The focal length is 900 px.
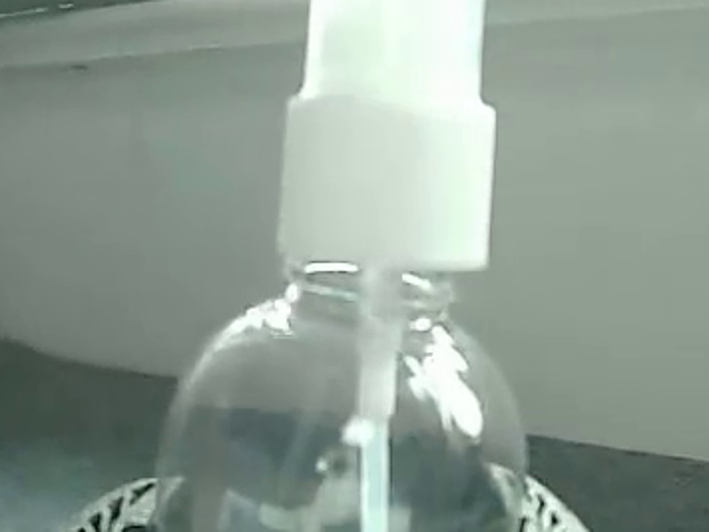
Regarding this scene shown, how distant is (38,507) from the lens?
0.525 m

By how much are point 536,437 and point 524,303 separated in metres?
0.084

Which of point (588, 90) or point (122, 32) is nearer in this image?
point (588, 90)

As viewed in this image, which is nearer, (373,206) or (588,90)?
(373,206)

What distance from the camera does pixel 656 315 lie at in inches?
18.88

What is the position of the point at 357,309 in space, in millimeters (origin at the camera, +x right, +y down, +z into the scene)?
(0, 5, 101)

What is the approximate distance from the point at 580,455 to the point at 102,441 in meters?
0.309

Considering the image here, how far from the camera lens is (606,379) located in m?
0.504

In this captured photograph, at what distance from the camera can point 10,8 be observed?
59.7cm

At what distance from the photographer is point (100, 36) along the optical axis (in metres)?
0.564

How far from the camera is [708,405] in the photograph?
481mm

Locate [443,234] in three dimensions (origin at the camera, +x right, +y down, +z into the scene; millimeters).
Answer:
(10, -4, 101)

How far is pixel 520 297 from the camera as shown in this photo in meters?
0.513

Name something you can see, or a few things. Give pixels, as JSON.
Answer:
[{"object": "clear bottle", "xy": [341, 501]}]

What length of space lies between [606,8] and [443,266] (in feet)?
1.217

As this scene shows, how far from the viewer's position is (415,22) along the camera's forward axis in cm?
9.8

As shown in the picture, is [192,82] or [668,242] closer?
[668,242]

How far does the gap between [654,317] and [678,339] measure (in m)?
0.016
